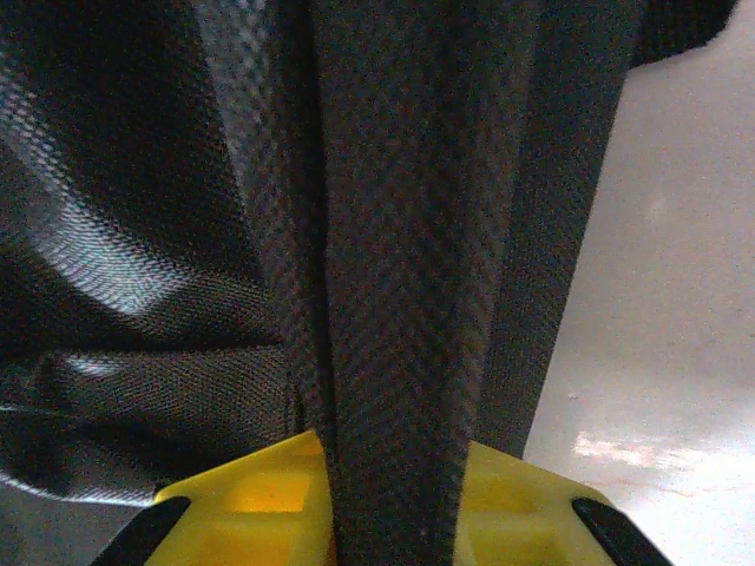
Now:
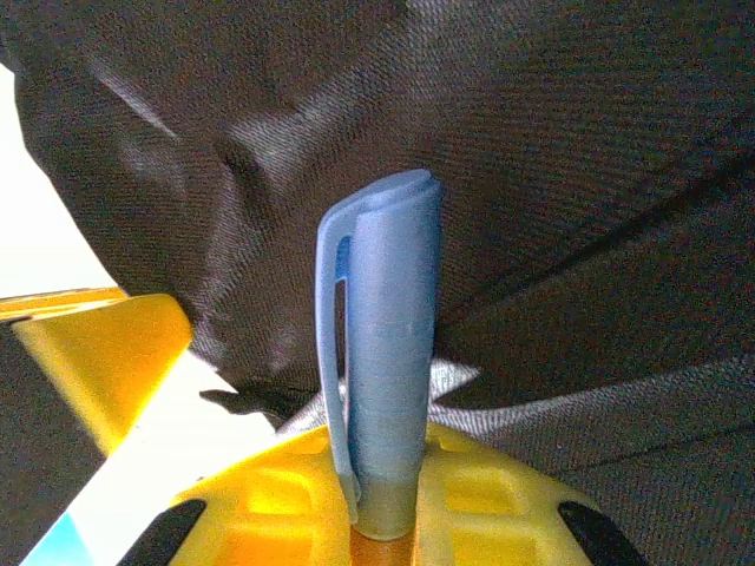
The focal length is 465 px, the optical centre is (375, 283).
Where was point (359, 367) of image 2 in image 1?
moved
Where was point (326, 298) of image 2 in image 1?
moved
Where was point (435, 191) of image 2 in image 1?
moved
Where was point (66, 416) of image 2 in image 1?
out of view
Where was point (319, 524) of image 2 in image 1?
on the gripper
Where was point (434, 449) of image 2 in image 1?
on the gripper
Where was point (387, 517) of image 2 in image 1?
moved
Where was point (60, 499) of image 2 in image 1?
moved
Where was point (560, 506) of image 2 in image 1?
on the gripper
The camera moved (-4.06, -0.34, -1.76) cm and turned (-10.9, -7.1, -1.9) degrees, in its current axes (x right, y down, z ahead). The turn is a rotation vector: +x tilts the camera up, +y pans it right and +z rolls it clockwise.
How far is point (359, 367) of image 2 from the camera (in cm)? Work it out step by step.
Match in image 1: it moved, so can't triangulate
Depth ≈ 6.9 cm
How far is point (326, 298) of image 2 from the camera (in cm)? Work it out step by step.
Match in image 1: it moved, so can't triangulate
Depth ≈ 6.5 cm
